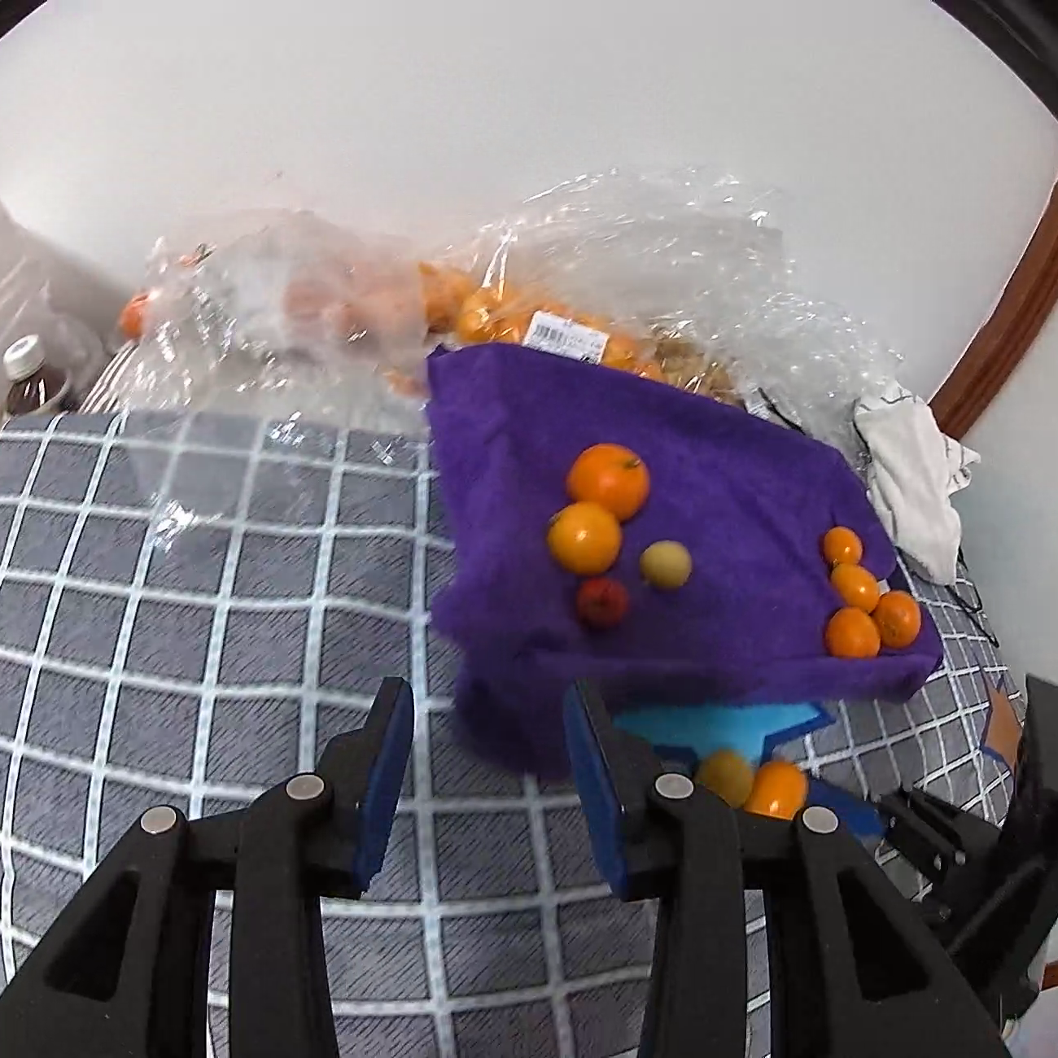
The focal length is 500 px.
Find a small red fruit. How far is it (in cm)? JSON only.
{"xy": [602, 601], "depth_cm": 21.3}
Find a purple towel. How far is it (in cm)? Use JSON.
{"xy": [751, 494], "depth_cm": 31.9}
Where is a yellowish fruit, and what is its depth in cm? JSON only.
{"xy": [666, 563], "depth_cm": 23.7}
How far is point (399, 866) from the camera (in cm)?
14.8
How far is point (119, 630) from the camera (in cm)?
16.5
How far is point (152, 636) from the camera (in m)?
0.168
